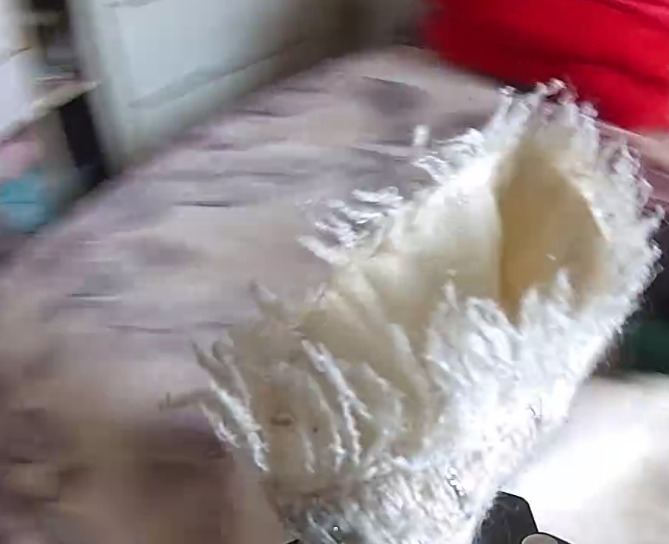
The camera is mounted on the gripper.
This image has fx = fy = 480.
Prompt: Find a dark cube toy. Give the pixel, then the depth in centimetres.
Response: This image doesn't seem to have a dark cube toy in it.

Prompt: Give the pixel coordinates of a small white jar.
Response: There isn't a small white jar in this view.

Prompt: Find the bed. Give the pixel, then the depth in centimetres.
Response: (56, 361), 49.2 cm

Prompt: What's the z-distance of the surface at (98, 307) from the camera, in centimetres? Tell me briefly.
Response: About 55.1 cm from the camera.

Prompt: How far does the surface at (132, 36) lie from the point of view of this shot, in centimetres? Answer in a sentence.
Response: I'd say 129.6 cm.

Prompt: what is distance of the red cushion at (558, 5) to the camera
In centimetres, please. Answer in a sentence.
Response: The camera is 81.5 cm from the red cushion at (558, 5).

